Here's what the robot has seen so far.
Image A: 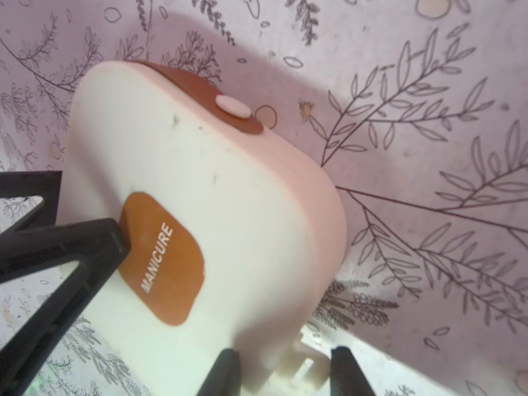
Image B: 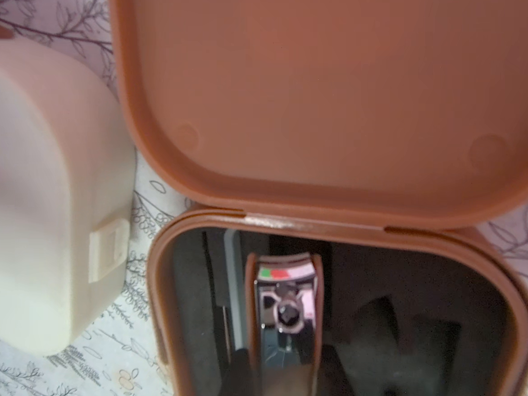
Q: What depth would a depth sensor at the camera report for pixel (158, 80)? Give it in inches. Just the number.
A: 3.5
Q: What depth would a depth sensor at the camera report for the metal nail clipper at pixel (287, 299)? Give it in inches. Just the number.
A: 3.2
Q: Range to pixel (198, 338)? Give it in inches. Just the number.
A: 4.4
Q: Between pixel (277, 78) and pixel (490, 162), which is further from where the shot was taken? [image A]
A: pixel (277, 78)
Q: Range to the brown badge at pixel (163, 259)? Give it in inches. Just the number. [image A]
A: 4.1
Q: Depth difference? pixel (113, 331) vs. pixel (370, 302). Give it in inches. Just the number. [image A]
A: 1.4
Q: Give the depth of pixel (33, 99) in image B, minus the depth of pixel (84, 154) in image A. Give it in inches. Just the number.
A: -1.4
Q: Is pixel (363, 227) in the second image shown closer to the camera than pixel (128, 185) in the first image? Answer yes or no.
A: yes
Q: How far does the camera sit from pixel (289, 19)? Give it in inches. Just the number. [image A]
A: 3.7
